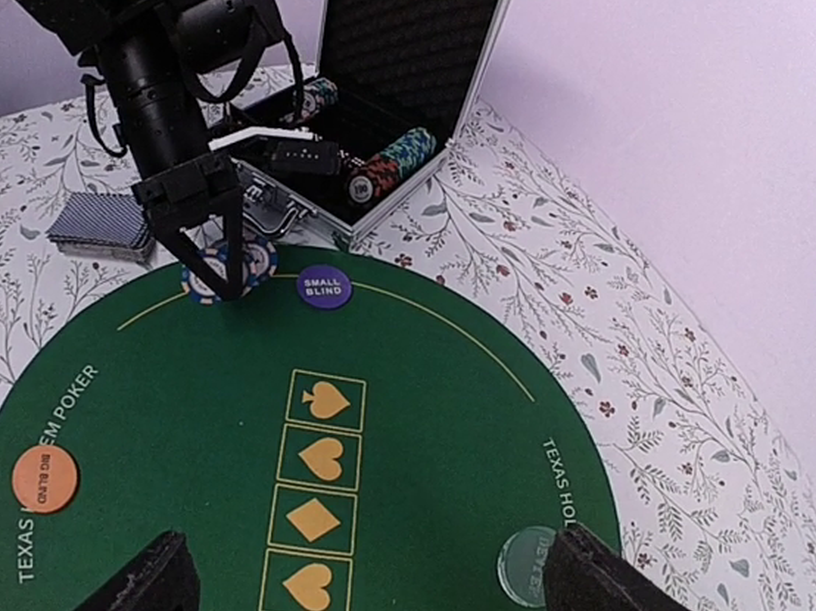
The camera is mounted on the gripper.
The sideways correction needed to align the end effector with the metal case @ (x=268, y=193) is 8.9 centimetres to the left.
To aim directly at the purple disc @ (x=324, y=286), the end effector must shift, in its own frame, down.
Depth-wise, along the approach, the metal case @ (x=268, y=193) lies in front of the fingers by 39.7 centimetres.
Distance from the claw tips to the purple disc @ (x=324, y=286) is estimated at 33.7 centimetres.
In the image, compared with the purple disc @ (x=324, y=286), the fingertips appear lower.
